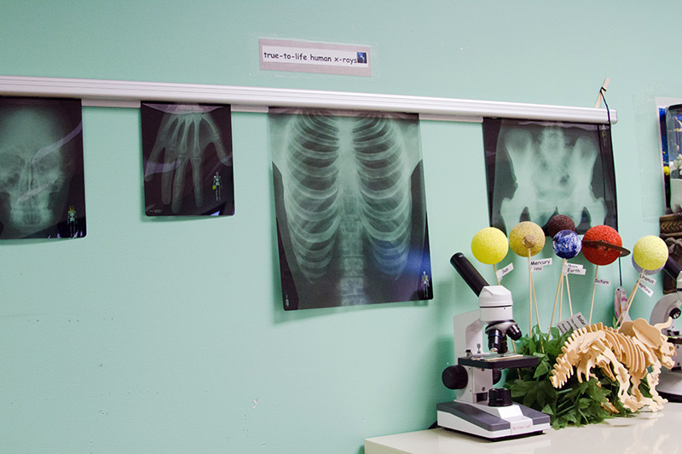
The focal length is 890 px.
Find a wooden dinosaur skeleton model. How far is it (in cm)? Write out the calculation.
Pixel: (619, 359)
Edge pixels: (559, 355), (673, 363)
Span in the image = √((673 - 559)² + (363 - 355)²) = 114 px
Real span ≈ 22.0 cm
Distance = focal length · real span / span in the image = 890 · 22.0 / 114 = 171.8 cm
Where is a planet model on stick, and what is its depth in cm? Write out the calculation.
Pixel: (645, 263)
Edge pixels: (619, 324), (657, 237)
Span in the image = √((657 - 619)² + (324 - 237)²) = 95 px
Real span ≈ 20.0 cm
Distance = focal length · real span / span in the image = 890 · 20.0 / 95 = 187.4 cm
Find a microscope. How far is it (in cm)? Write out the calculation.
Pixel: (486, 366)
Edge pixels: (462, 254), (493, 438)
Span in the image = √((493 - 462)² + (438 - 254)²) = 187 px
Real span ≈ 34.5 cm
Distance = focal length · real span / span in the image = 890 · 34.5 / 187 = 164.2 cm
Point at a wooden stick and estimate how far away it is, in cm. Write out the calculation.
Pixel: (529, 295)
Edge pixels: (528, 248), (529, 334)
Span in the image = √((529 - 528)² + (334 - 248)²) = 86 px
Real span ≈ 17.6 cm
Distance = focal length · real span / span in the image = 890 · 17.6 / 86 = 182.1 cm
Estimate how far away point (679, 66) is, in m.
2.125
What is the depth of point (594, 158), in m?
1.993
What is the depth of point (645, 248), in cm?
186.9
